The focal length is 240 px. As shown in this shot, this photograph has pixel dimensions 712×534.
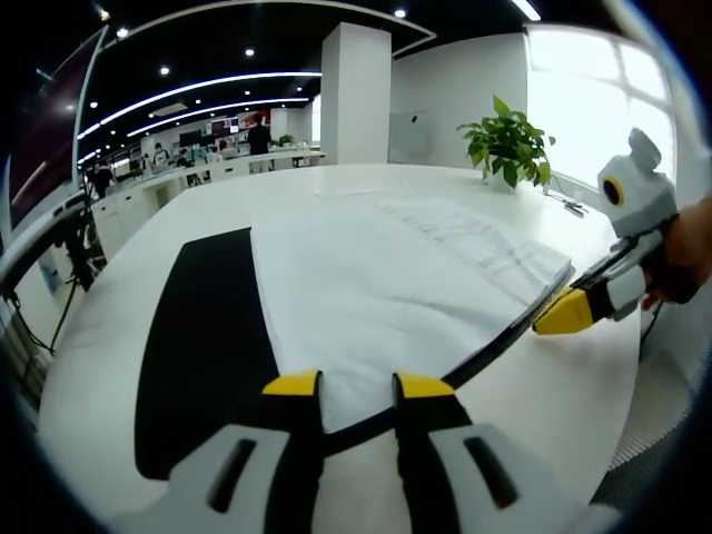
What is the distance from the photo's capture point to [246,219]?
359 mm

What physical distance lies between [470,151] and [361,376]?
985 millimetres

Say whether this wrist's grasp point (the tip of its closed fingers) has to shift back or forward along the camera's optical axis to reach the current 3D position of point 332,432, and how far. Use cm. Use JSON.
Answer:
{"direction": "back", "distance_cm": 2.2}

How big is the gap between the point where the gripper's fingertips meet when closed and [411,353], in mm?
35

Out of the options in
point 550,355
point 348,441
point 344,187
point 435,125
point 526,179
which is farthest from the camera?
point 435,125

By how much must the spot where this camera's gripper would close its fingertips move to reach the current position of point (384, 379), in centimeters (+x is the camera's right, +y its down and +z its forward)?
(1.1, 0.4, 0.4)

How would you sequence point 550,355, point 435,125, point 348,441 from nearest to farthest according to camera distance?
point 348,441, point 550,355, point 435,125

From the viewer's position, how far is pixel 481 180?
0.91 m

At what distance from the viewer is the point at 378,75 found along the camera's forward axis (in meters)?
2.24

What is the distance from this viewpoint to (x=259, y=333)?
0.489 ft

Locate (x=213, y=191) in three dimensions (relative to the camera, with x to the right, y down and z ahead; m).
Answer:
(-0.468, -0.242, 0.621)

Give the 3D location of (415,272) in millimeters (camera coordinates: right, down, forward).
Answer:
(52, 5, 208)

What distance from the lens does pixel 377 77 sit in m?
2.26

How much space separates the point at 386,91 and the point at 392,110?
109.8cm

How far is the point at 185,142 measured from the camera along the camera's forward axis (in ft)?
12.24

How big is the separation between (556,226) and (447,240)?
1.347ft

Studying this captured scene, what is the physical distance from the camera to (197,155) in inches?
158.83

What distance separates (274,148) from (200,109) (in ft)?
10.69

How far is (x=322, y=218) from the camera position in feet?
1.10

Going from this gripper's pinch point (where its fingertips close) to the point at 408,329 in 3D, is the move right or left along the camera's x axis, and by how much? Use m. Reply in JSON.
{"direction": "right", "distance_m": 0.030}

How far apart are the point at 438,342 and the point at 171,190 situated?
3.55m

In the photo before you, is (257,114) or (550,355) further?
(257,114)

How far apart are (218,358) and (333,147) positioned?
9.719 feet

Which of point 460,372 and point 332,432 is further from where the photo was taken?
point 460,372

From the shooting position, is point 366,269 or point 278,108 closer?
point 366,269

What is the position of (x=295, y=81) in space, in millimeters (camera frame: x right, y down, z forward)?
(-1696, -4974, 4659)

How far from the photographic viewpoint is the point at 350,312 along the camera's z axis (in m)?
0.17
